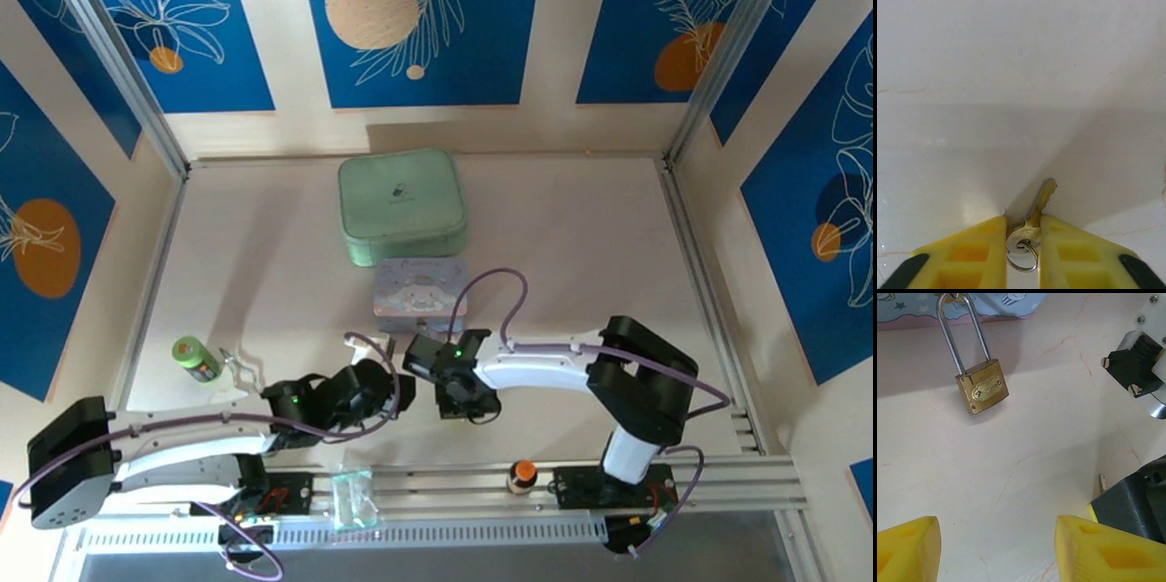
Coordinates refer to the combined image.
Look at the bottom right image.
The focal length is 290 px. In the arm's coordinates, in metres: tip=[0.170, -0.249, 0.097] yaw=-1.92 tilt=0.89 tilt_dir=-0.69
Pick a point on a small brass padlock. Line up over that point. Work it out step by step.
Small brass padlock: pixel (981, 391)
Spot straight below the gripper: (945, 528)
Offset right in the image ≈ 0.014 m
Offset up in the image ≈ 0.079 m
Image right, in the arm's axes = (cos(yaw), sin(yaw)) = (cos(-1.92), sin(-1.92)) = (-0.342, -0.940)
Image up, in the arm's axes = (-sin(yaw), cos(yaw)) = (0.940, -0.342)
Move = offset right · image right + offset up · image up = 0.014 · (-0.342, -0.940) + 0.079 · (0.940, -0.342) = (0.069, -0.040) m
New position = tip + move = (0.170, -0.249) + (0.069, -0.040) = (0.239, -0.289) m
Distance to move = √(0.069² + (-0.040)²) = 0.080 m
Lined up to begin with (within 0.02 m)? 0.080 ≥ 0.02, so no
